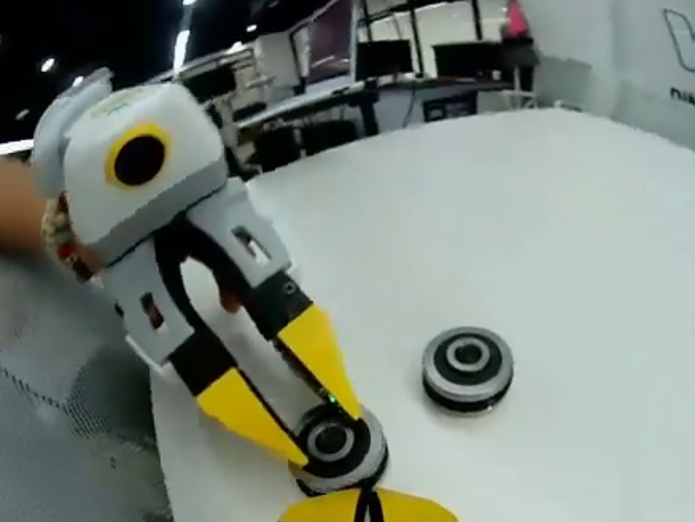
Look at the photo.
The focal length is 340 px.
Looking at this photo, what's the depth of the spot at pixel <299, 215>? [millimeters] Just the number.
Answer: 367
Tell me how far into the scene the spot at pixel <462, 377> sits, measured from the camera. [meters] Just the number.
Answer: 0.131
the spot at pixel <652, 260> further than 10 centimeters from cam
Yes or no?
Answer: Yes.
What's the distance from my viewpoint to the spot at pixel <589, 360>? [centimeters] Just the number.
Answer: 13.7
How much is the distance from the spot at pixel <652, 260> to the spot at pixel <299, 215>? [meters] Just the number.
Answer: 0.348
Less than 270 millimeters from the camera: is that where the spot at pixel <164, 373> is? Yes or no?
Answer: Yes.
